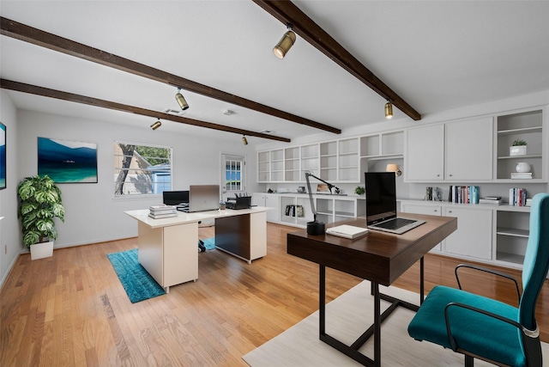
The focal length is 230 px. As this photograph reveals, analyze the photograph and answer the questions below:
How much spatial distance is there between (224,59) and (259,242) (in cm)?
257

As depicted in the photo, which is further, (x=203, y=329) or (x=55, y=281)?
(x=55, y=281)

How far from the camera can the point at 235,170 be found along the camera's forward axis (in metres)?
7.21

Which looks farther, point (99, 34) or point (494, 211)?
point (494, 211)

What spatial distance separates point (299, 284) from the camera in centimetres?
287

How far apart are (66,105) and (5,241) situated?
2.10 metres

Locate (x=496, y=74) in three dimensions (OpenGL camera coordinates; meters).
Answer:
(2.49, 1.22, -2.61)

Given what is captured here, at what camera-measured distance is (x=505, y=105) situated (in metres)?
3.39

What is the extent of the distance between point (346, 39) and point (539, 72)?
2398 mm

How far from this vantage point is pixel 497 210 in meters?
3.43

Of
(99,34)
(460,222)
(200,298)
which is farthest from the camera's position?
(460,222)

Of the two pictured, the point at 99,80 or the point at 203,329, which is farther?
the point at 99,80

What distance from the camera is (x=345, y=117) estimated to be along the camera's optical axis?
172 inches

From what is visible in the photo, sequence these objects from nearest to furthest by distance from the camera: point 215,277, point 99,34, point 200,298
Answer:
point 99,34 → point 200,298 → point 215,277

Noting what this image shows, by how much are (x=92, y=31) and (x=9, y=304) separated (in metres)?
2.77

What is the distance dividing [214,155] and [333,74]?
15.1 ft

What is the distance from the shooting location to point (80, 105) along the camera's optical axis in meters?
3.63

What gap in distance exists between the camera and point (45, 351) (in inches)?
68.8

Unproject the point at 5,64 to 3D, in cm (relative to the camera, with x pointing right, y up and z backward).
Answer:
(-270, 120, -234)

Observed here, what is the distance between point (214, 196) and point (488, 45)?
137 inches

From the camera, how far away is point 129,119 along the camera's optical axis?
452 cm

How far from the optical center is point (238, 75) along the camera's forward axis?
2611 mm

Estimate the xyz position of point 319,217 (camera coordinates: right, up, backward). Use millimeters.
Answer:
(1186, -903, -6125)
